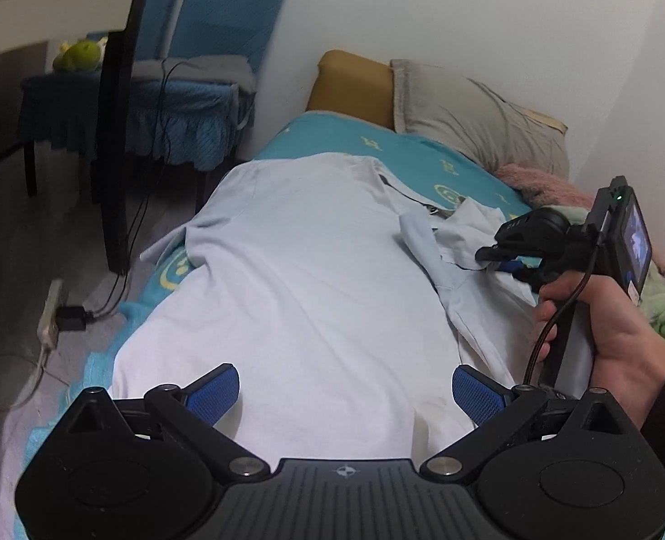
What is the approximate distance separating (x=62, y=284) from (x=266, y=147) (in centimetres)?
55.6

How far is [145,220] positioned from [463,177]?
0.89 metres

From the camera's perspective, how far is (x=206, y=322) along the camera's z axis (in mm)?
196

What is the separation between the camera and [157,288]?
26.1 cm

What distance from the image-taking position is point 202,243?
0.29m

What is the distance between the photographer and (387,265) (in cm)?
31.3

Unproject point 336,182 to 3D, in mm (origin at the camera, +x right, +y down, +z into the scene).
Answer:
(4, -112, 425)

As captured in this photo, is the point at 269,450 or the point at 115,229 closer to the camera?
the point at 269,450

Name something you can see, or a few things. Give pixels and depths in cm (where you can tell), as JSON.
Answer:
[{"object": "dark table leg", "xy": [117, 152], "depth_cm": 54.8}, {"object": "grey pillow", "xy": [475, 111], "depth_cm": 85.6}, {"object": "pale white-blue shirt", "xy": [307, 279], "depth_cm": 26.7}, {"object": "power strip", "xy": [51, 315]}, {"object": "tan headboard", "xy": [348, 84], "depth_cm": 90.7}, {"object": "blue chair", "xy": [185, 98], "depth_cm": 69.1}]

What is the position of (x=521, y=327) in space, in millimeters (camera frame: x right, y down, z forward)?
(191, 56, 302)

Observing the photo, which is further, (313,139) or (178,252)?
(313,139)

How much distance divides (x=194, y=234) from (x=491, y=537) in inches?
12.16

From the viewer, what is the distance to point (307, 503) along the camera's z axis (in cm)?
4.8

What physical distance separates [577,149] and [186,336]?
4.873 ft

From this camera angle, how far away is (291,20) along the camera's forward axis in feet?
3.00

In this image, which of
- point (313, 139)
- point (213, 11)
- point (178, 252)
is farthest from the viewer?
point (213, 11)

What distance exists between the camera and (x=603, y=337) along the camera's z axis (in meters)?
0.18

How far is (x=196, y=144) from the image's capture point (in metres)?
0.78
